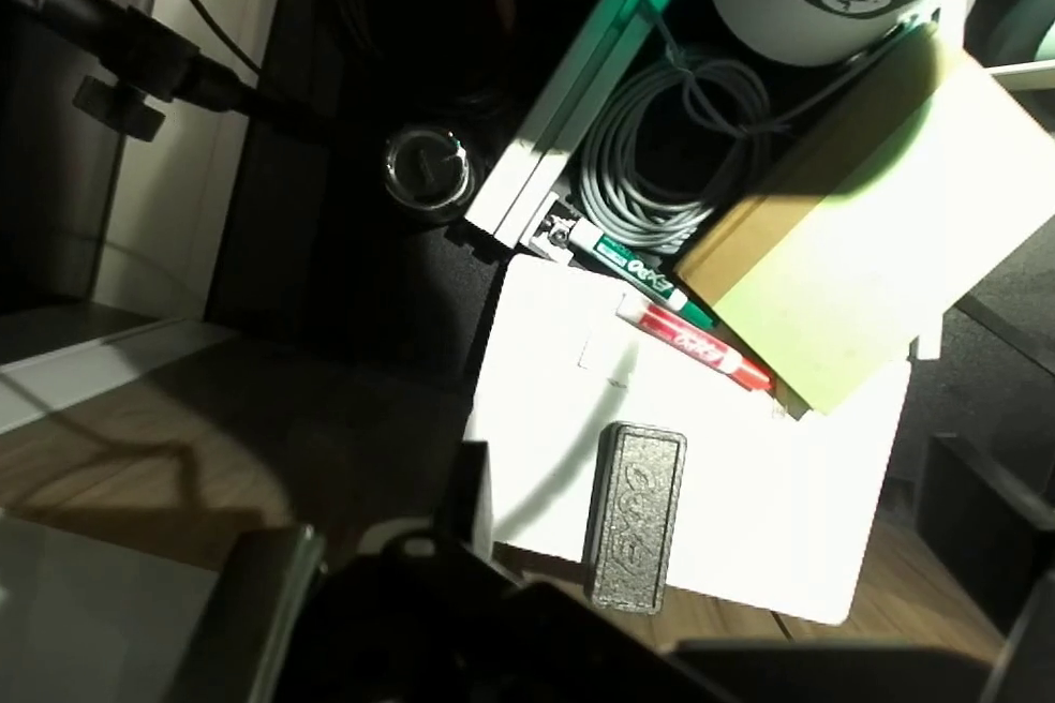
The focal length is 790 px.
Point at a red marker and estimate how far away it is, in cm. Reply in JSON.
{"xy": [695, 342], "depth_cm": 56.0}
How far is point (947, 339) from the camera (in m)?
0.640
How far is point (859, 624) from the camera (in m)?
1.071
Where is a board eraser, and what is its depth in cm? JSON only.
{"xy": [636, 521], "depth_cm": 55.3}
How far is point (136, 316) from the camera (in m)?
1.533
